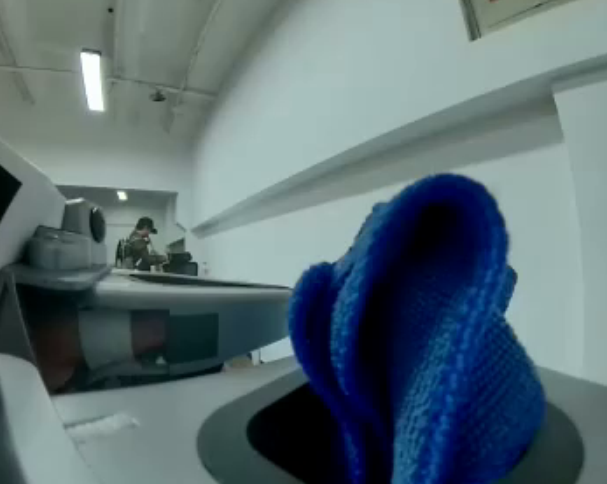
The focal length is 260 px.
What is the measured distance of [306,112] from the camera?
129.9 cm

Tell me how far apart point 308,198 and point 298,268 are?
446 mm

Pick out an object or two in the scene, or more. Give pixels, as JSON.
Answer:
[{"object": "bunched blue cloth", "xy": [429, 339]}]

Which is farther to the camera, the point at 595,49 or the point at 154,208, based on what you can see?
the point at 154,208

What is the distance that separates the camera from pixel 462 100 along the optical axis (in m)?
0.591

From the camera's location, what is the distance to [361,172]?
117.6cm

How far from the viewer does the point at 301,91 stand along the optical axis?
1348 mm

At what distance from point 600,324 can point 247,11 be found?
284.7 centimetres

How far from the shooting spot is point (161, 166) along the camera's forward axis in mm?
4249

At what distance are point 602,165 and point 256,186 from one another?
184.0 centimetres

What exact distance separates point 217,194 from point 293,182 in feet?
4.674

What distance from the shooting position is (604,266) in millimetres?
341

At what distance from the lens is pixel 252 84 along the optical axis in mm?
2007

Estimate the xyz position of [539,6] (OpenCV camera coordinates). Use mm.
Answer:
(582, -669, 361)

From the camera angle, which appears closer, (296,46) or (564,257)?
(564,257)

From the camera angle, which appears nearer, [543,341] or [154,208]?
[543,341]

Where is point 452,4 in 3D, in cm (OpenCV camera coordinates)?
(41.6, -79.0, 57.3)

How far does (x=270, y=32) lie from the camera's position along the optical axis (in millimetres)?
1798
